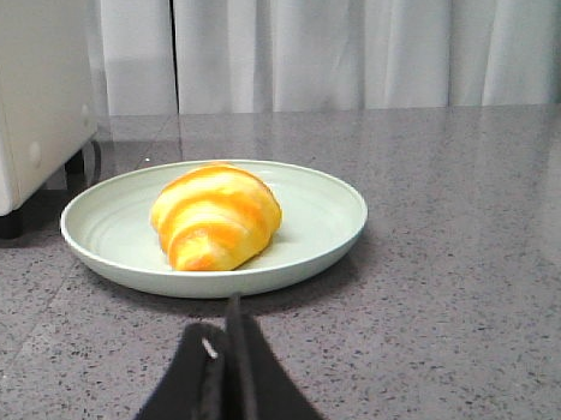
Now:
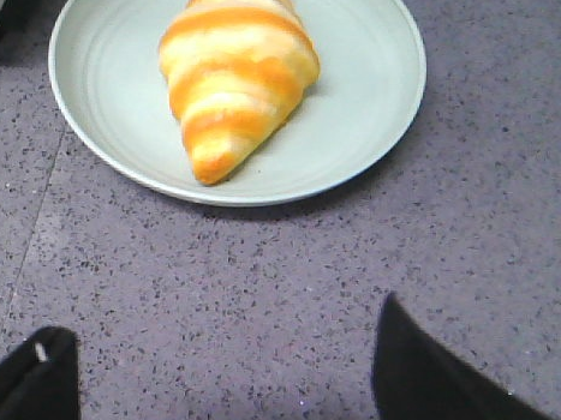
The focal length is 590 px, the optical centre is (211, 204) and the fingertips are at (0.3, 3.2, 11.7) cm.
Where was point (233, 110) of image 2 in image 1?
[211, 223]
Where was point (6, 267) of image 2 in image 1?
out of view
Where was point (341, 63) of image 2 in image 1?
[303, 227]
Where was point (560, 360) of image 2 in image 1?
[553, 388]
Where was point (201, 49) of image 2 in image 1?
[184, 193]
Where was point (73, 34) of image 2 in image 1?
[82, 216]
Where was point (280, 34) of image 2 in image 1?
[244, 178]
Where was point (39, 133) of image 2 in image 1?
[44, 280]
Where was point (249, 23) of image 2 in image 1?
[219, 172]
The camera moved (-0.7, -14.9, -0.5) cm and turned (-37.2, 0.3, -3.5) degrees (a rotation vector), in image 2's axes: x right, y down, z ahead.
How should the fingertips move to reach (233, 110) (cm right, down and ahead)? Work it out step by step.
In image 1: (211, 223)
Lens distortion: small
Without the rotation = (211, 223) rotated by (37.2, -0.3, 3.5) degrees = (220, -214)
Shift in y = -214 − 110 = -324 px
Pixels from centre = -214 − 204 = -418 px
Depth = (focal length × move down − pixels from centre × move ahead) / shift = (590 × (-14.9) − (-418) × (-0.5)) / (-324) = (-8791 − 209) / (-324) = -9000 / (-324) = 27.8 cm
Right of the camera = (x − centre x) × depth / focal length = (233 − 211) × 27.8 / 590 = 1.0 cm
Down from the camera = (y − centre y) × depth / focal length = (110 − 204) × 27.8 / 590 = -4.4 cm
Offset = (right, down, depth) − fingertips = (1.0, -4.4, 27.8) − (0.3, 3.2, 11.7) = (0.7, -7.6, 16.1) cm
Is that point where the fingertips would close? no
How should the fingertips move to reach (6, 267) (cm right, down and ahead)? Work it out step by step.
In image 1: out of view, so can't triangulate
Depth ≈ 27.7 cm
Right of the camera = (x − centre x) × depth / focal length = (6 − 211) × 27.7 / 590 = -9.6 cm
Down from the camera = (y − centre y) × depth / focal length = (267 − 204) × 27.7 / 590 = 3.0 cm
Offset = (right, down, depth) − fingertips = (-9.6, 3.0, 27.7) − (0.3, 3.2, 11.7) = (-9.9, -0.2, 16.0) cm
Is that point where the fingertips would close? no
